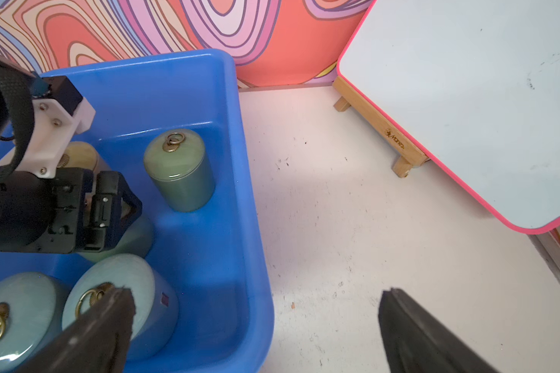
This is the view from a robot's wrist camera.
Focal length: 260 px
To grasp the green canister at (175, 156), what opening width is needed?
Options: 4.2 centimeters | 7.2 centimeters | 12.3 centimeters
7.2 centimeters
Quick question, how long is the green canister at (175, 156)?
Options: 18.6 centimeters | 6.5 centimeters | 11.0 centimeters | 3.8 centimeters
11.0 centimeters
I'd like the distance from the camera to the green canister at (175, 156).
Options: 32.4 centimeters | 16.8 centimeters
32.4 centimeters
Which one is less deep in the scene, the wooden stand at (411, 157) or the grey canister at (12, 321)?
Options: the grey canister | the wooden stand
the grey canister
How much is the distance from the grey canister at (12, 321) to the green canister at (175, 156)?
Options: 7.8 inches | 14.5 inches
7.8 inches
